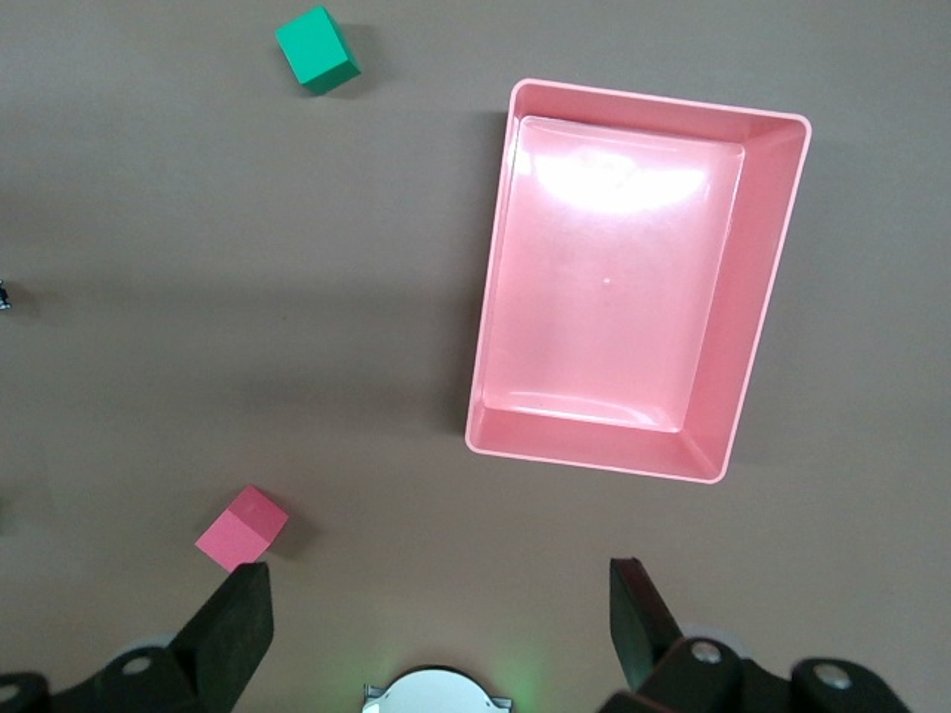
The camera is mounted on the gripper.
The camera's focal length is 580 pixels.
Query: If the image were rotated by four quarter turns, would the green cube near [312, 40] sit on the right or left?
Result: left
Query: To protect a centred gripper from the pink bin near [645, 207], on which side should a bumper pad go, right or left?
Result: right
